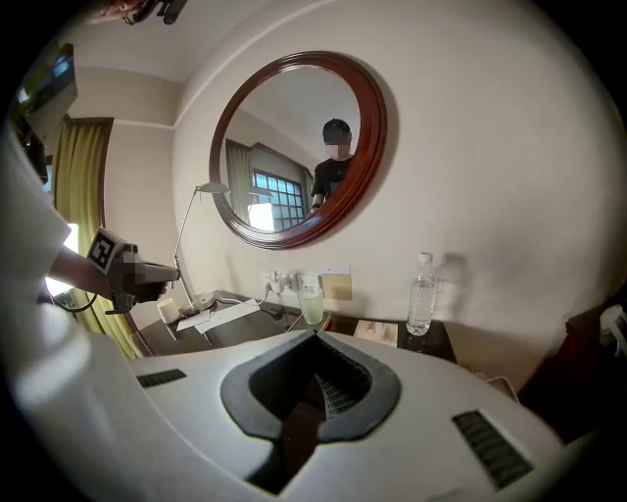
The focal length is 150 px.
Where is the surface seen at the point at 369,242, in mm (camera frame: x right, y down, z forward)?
(149, -29, 397)

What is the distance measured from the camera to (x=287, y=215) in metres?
0.48

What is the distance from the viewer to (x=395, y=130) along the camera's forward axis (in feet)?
0.96

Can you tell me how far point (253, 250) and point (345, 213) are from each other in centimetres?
42.4

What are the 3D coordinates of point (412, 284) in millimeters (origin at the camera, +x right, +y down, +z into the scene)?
(240, 79, 326)

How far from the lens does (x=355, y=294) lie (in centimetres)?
45.1

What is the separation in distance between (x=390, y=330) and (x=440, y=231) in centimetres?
28.8

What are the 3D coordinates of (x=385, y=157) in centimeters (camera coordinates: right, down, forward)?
(17.9, -24.8, 32.4)

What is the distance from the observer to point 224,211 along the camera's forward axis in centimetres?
60.6

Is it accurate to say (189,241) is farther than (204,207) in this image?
Yes

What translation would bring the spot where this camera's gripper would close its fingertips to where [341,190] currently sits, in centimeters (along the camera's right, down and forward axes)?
(7.4, -21.8, 26.6)

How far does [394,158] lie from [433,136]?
124 mm

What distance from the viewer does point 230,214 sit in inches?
23.56

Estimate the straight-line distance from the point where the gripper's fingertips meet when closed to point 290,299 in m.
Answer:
0.50

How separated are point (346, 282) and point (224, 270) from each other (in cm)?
67.3

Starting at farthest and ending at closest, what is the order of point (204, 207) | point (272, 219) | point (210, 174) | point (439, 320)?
1. point (204, 207)
2. point (210, 174)
3. point (272, 219)
4. point (439, 320)

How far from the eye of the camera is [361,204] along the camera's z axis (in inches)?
15.06

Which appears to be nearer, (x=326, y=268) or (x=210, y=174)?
(x=326, y=268)

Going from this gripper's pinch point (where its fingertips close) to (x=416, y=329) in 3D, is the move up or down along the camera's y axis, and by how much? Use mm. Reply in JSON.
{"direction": "down", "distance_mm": 149}

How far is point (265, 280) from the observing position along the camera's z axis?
1.994 ft

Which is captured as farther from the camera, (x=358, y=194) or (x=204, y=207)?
(x=204, y=207)

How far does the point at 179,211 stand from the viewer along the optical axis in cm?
91.3

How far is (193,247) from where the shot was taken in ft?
2.97

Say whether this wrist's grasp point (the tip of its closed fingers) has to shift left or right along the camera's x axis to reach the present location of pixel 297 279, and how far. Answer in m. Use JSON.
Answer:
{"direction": "left", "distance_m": 0.061}

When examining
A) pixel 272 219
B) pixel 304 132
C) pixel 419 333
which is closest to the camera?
pixel 419 333

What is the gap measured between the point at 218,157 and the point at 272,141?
0.36 metres

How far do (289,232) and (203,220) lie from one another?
675 millimetres
